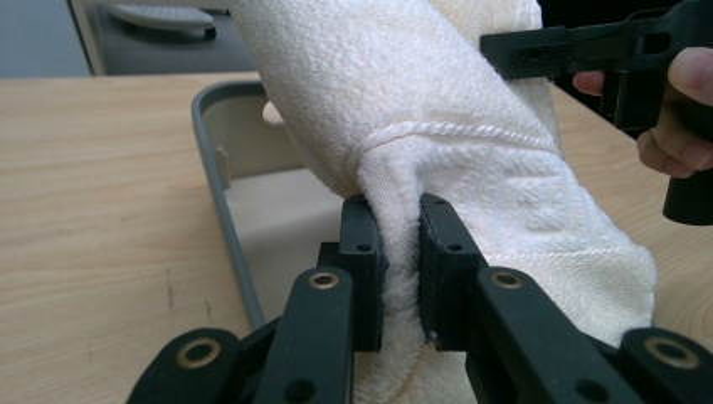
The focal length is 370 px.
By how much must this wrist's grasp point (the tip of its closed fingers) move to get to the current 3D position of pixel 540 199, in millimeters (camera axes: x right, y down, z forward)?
(52, -8, 9)

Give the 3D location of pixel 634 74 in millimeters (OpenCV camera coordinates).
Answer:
(134, -62, 175)

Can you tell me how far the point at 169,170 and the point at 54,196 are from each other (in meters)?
0.08

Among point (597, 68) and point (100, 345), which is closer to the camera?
point (597, 68)

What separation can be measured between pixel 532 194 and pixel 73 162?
338 mm

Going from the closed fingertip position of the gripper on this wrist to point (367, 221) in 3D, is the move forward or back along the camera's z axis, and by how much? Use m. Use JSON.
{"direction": "back", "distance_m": 0.022}

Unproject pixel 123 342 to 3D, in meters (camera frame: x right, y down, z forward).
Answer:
(-0.135, 0.081, 0.209)

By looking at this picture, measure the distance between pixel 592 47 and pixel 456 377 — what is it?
159mm

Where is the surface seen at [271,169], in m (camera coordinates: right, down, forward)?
(-0.076, -0.029, 0.325)

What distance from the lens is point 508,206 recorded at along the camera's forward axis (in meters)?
0.12

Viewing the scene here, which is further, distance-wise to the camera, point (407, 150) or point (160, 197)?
point (160, 197)

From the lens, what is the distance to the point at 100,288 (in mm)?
227

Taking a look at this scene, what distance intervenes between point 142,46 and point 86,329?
1679mm

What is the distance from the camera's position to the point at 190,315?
0.748 feet

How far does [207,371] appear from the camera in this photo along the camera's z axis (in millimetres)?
53

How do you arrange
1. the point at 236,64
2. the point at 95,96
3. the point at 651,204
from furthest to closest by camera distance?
1. the point at 236,64
2. the point at 651,204
3. the point at 95,96

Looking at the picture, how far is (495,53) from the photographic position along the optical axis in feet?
0.61

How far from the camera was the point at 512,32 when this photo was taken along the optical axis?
0.589 feet

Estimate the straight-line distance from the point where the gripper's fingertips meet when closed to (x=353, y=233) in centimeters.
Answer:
3.0

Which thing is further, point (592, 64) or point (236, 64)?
point (236, 64)

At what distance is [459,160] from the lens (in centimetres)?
11.4

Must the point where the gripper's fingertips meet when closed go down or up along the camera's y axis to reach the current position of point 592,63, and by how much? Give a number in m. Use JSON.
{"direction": "up", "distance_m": 0.072}

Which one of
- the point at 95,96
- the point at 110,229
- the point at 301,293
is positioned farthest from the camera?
the point at 95,96

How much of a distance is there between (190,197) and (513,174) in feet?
0.83

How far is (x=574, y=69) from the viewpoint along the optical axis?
175 millimetres

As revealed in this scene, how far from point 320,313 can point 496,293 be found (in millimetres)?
32

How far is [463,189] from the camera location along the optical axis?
0.386 ft
